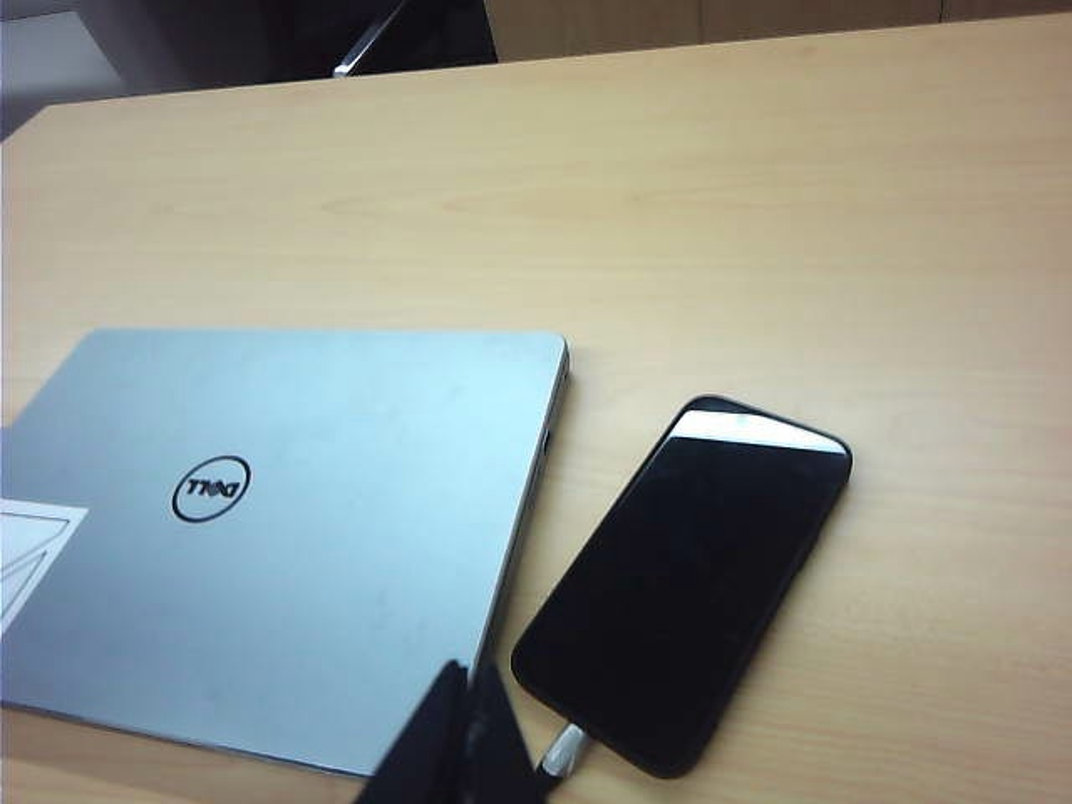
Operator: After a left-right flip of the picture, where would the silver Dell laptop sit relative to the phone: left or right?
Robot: right
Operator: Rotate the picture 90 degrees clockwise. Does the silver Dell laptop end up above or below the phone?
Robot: above
